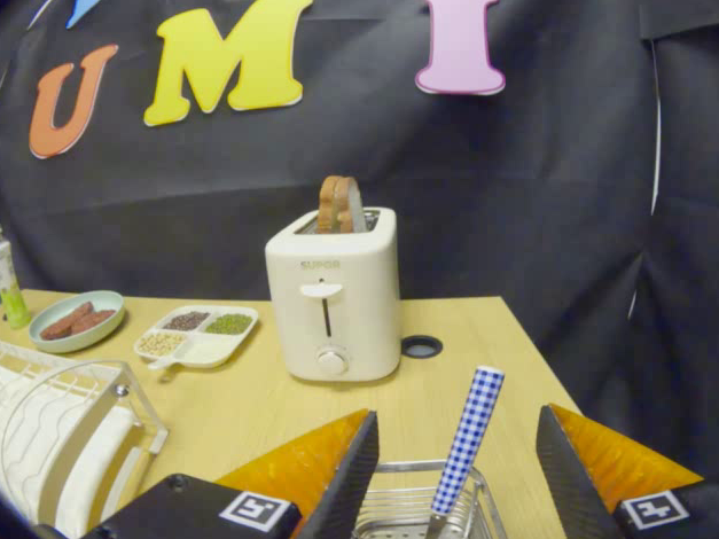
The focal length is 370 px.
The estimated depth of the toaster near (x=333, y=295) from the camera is 329 millimeters.
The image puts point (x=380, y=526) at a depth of 190 millimeters.
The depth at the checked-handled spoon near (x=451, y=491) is 114 millimeters.
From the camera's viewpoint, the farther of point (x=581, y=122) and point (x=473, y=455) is point (x=581, y=122).
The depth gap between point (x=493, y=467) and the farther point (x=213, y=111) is 383 millimeters.
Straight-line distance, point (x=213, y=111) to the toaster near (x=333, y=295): 543 millimeters.
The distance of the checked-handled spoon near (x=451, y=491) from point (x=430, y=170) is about 612 millimeters.
